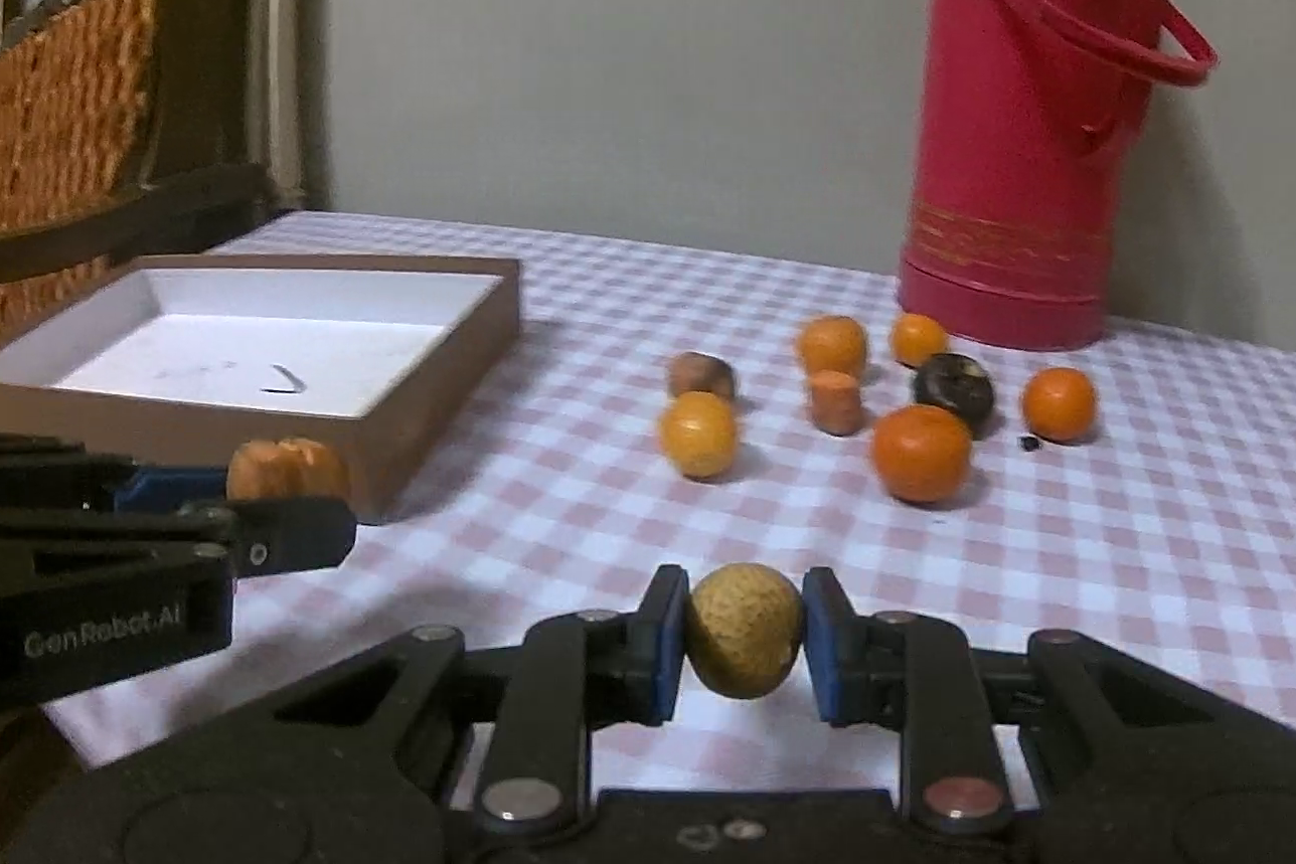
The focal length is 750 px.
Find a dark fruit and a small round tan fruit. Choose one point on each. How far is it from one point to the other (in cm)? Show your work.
Dark fruit: pixel (956, 384), depth ≈ 34.6 cm
Small round tan fruit: pixel (744, 616), depth ≈ 12.4 cm
Gap across the image ≈ 11.0 cm
Depth gap = 34.6 − 12.4 = 22.2 cm
Straight-line distance = √(gap across the image² + depth gap²) = √(11.0² + 22.2²) = 24.8 cm
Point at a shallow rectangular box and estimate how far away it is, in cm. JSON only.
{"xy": [190, 357], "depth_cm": 37.4}
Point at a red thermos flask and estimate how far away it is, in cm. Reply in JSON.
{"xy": [1051, 8], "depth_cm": 32.6}
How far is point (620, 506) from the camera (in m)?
0.285
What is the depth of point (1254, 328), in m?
0.537
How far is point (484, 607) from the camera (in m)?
0.226
